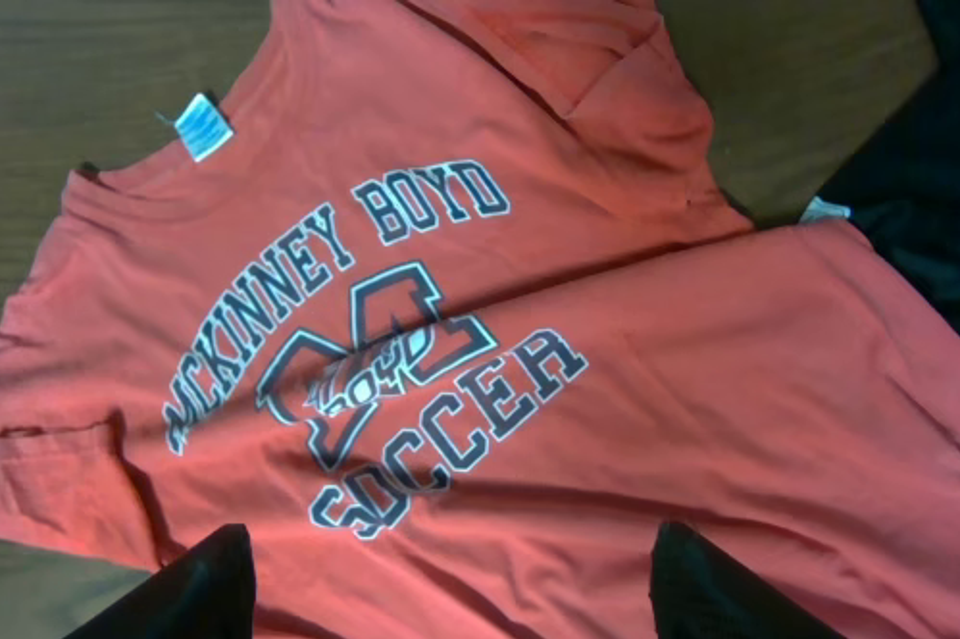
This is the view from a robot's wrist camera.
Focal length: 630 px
The left-right offset of the orange-red garment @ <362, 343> with respect to the end effector is 5.9 centimeters to the left.
The in-plane displacement between the gripper axis and the small white tag @ <204, 127> amounts to 17.2 centimeters to the left and 2.8 centimeters up.
Ignoring sideways offset, the small white tag @ <204, 127> is ahead of the fingertips along the approach axis by 38.2 centimeters.
